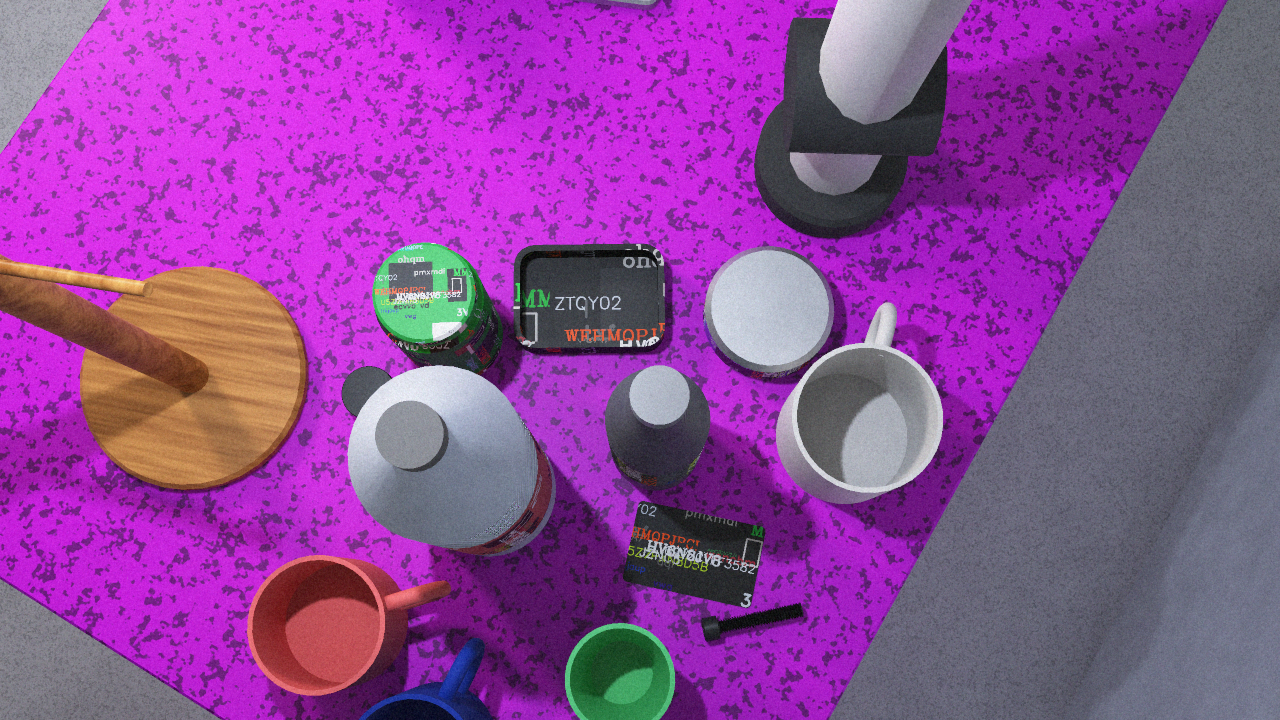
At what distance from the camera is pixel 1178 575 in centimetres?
143.5

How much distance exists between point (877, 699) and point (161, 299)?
96.5 cm

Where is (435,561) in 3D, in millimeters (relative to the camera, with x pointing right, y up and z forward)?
(-135, -133, 883)

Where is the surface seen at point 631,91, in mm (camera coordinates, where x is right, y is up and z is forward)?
(-6, 188, 939)

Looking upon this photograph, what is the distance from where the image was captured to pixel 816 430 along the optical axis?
89.3cm

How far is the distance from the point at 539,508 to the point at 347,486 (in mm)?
163

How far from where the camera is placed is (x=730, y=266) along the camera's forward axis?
2.890 feet

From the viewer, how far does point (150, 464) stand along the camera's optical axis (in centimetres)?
88.1

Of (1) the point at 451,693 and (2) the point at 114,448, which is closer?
(1) the point at 451,693

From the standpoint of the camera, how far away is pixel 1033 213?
3.028ft

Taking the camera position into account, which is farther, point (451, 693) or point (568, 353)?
point (568, 353)

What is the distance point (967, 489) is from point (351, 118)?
3.022 ft

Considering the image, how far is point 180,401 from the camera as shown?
0.888 meters

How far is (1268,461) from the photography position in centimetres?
137.4

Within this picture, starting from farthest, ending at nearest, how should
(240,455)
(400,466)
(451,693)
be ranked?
(240,455)
(451,693)
(400,466)

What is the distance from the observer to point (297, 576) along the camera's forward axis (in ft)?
2.792

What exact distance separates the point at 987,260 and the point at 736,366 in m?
0.191
